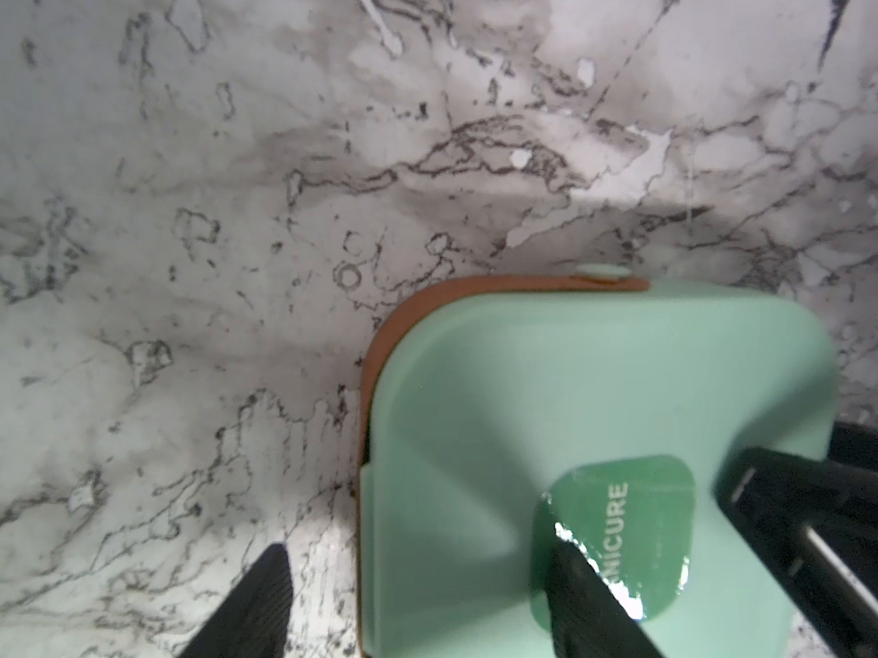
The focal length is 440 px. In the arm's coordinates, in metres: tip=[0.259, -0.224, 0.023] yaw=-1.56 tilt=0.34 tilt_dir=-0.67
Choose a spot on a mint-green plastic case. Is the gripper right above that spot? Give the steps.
Mint-green plastic case: at (525, 388)
Where the gripper would land: (408, 566)
Gap right in the image ≈ 0.018 m
Gap up in the image ≈ 0.041 m
Image right, in the arm's axes = (cos(yaw), sin(yaw)) = (cos(-1.56), sin(-1.56)) = (0.011, -1.000)
Image up, in the arm's axes = (-sin(yaw), cos(yaw)) = (1.000, 0.011)
Move = gap right × image right + gap up × image up = 0.018 × (0.011, -1.000) + 0.041 × (1.000, 0.011) = (0.041, -0.018) m
Goal = tip + move = (0.259, -0.224) + (0.041, -0.018) = (0.300, -0.242) m
Length of the move = √(0.041² + (-0.018)²) = 0.045 m
Lined up (within 0.02 m)? 0.045 ≥ 0.02, so no
